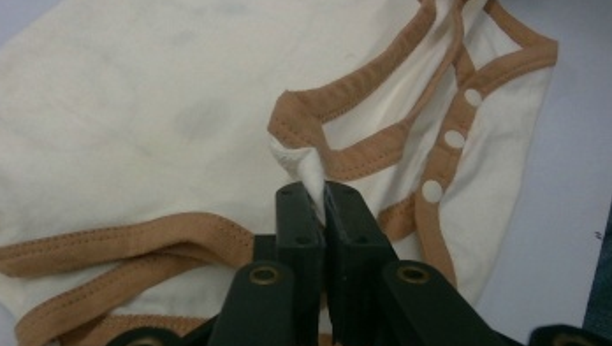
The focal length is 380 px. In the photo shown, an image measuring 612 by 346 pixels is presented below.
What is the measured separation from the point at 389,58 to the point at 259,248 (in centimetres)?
12.9

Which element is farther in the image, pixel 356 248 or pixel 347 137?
pixel 347 137

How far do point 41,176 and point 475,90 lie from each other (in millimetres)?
192

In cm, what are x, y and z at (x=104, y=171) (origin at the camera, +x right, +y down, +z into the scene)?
(-8.1, -0.1, 14.8)

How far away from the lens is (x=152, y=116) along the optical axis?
16.3 cm

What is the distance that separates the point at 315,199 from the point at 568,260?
0.371ft

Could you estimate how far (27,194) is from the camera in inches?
5.51

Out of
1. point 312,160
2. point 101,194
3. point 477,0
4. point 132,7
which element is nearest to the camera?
point 312,160

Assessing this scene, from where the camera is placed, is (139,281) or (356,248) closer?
(356,248)

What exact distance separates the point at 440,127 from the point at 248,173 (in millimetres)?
87

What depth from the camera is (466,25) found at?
0.207 meters

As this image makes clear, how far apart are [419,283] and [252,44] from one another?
0.154 metres

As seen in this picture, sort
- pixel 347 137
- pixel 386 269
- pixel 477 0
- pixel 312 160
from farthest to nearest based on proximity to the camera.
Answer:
pixel 477 0, pixel 347 137, pixel 312 160, pixel 386 269

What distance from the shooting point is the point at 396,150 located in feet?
0.514

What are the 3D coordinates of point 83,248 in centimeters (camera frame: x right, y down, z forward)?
(-7.8, 2.6, 12.7)

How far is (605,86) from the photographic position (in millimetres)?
200

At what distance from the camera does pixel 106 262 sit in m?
0.129

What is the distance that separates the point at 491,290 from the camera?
0.465ft

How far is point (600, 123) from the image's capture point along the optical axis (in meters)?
0.187

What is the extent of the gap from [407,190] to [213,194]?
7.7 cm

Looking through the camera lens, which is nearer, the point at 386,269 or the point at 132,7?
the point at 386,269

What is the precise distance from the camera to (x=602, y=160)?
0.177 m

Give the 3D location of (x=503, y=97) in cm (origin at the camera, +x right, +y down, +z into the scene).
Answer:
(9.4, -3.6, 18.8)
